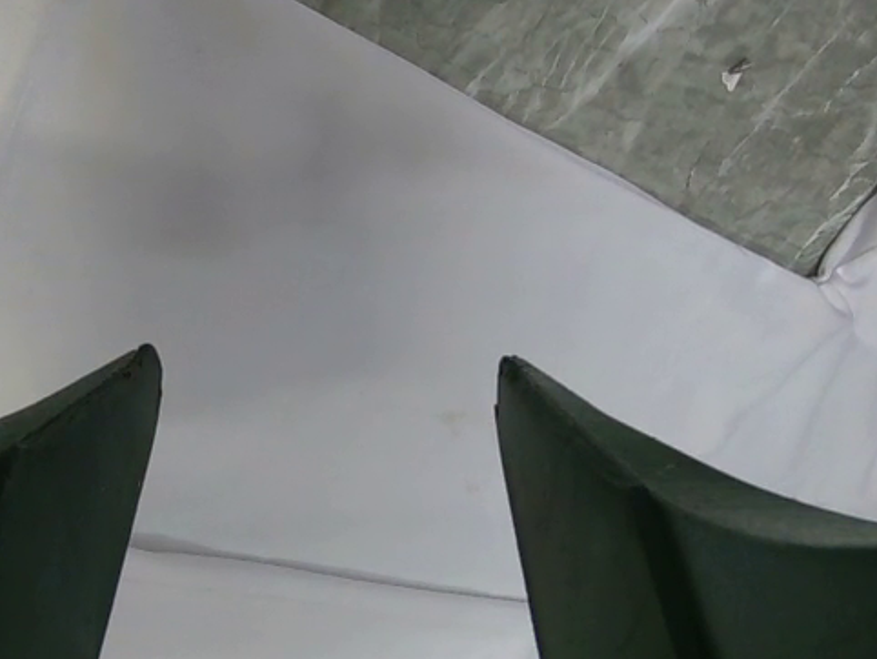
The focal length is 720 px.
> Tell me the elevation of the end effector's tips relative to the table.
0.087 m
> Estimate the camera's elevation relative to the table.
0.206 m
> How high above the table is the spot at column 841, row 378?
0.000 m
